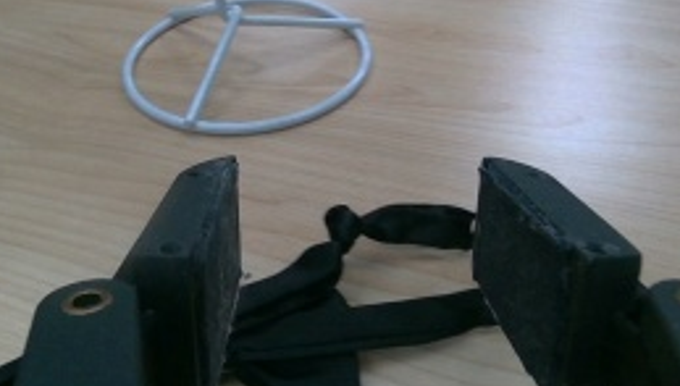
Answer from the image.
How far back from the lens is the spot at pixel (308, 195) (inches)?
about 9.5 in

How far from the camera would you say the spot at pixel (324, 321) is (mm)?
about 183 mm

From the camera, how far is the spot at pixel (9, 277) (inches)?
about 8.3 in

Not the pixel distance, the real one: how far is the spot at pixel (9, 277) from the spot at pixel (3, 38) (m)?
about 0.198 m

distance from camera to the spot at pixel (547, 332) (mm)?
about 78 mm

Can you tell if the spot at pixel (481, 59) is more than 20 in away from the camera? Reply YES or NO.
NO

